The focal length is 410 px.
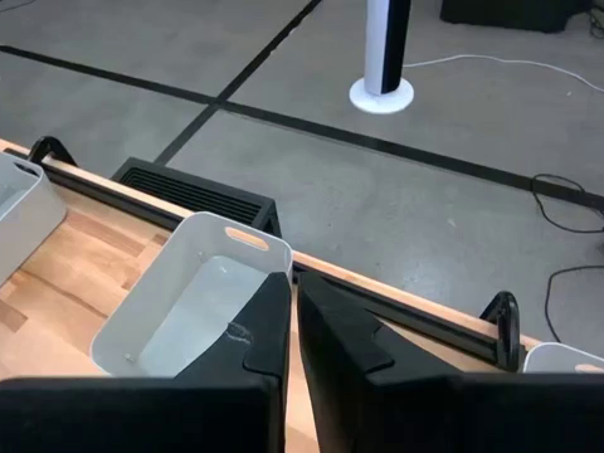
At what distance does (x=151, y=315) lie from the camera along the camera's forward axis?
1.445 feet

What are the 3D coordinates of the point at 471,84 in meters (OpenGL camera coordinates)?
(0.805, 0.679, -2.031)

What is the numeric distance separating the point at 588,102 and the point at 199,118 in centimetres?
178.1

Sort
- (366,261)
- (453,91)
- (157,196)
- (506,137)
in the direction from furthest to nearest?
(453,91) → (506,137) → (366,261) → (157,196)

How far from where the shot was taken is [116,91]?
229.5 centimetres

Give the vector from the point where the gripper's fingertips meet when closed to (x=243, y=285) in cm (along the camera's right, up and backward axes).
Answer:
(-7.1, -5.2, -37.6)

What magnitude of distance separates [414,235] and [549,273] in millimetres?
432

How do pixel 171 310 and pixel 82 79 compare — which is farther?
pixel 82 79

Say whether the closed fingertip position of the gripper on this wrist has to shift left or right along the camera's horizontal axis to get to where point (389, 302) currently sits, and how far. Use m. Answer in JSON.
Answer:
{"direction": "right", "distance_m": 0.093}

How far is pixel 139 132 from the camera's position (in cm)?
203.6

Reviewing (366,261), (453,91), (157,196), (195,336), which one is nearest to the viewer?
(195,336)

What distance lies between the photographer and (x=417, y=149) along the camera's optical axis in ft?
5.887

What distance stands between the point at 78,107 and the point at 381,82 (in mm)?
1688

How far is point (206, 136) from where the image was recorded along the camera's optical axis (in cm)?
196.3

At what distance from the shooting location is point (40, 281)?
1.682ft

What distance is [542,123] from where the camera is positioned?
1.832 metres

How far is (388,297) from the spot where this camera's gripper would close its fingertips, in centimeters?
36.1

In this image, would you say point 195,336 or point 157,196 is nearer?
point 195,336

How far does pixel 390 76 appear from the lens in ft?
6.176

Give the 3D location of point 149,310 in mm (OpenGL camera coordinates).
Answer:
(-169, -92, -435)

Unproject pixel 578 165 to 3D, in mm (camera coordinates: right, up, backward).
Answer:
(1060, 236, -1673)

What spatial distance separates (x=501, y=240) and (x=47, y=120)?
2.355 metres

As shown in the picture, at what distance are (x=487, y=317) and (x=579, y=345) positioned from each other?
3.420ft

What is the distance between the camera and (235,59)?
2.361 m

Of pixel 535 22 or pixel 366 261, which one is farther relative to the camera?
pixel 535 22

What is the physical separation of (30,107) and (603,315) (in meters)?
2.886

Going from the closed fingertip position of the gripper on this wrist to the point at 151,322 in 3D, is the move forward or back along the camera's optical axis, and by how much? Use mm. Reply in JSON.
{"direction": "forward", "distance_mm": 334}
